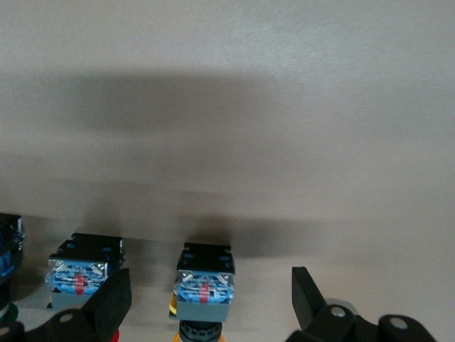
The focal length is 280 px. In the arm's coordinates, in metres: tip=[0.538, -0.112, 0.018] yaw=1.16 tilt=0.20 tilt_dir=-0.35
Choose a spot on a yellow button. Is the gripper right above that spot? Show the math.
Yellow button: at (205, 288)
Going straight down, the gripper lands at: (211, 267)
Gap right in the picture ≈ -0.004 m
Gap up in the picture ≈ -0.011 m
Picture right, in the arm's axes = (cos(yaw), sin(yaw)) = (cos(1.16), sin(1.16)) = (0.399, 0.917)
Picture up, in the arm's axes = (-sin(yaw), cos(yaw)) = (-0.917, 0.399)
Move = gap right × picture right + gap up × picture up = -0.004 × (0.399, 0.917) + (-0.011) × (-0.917, 0.399) = (0.008, -0.008) m
Target = tip + move = (0.538, -0.112) + (0.008, -0.008) = (0.546, -0.120) m
Length of the move = √(0.008² + (-0.008)²) = 0.011 m
Lined up (within 0.02 m)? 0.011 < 0.02, so yes
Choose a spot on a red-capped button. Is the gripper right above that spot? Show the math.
Red-capped button: at (80, 273)
Going straight down, the gripper lands at: (211, 267)
Gap right in the picture ≈ -0.080 m
Gap up in the picture ≈ -0.002 m
Picture right, in the arm's axes = (cos(yaw), sin(yaw)) = (cos(1.16), sin(1.16)) = (0.399, 0.917)
Picture up, in the arm's axes = (-sin(yaw), cos(yaw)) = (-0.917, 0.399)
Move = gap right × picture right + gap up × picture up = -0.080 × (0.399, 0.917) + (-0.002) × (-0.917, 0.399) = (-0.030, -0.074) m
Target = tip + move = (0.538, -0.112) + (-0.030, -0.074) = (0.508, -0.186) m
Length of the move = √((-0.030)² + (-0.074)²) = 0.080 m
Lined up (within 0.02 m)? 0.080 ≥ 0.02, so no
